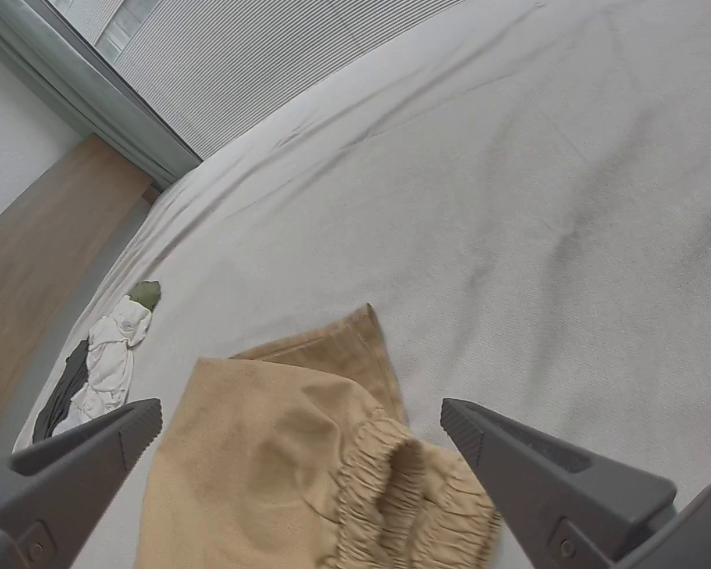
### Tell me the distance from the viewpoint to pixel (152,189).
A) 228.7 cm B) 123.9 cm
B) 123.9 cm

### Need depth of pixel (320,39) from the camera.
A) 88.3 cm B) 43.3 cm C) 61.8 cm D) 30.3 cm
A) 88.3 cm

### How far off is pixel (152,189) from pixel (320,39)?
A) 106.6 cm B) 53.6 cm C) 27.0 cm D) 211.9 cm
A) 106.6 cm

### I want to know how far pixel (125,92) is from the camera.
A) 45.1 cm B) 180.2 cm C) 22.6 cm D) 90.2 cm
D) 90.2 cm

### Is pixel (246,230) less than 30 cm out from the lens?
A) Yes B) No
B) No

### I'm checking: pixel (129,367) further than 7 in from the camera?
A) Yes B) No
A) Yes

